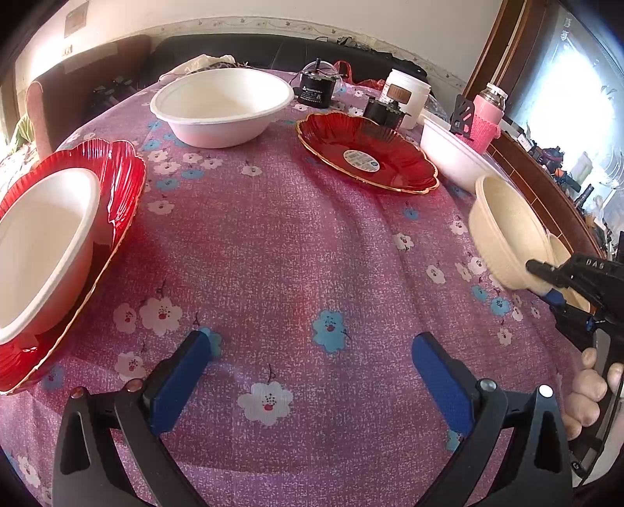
[INFO] pixel [268, 268] camera depth: 146 millimeters
[INFO] depth of pixel [232, 274]: 138 millimeters
[INFO] depth reading for pixel [259, 314]: 128 millimeters
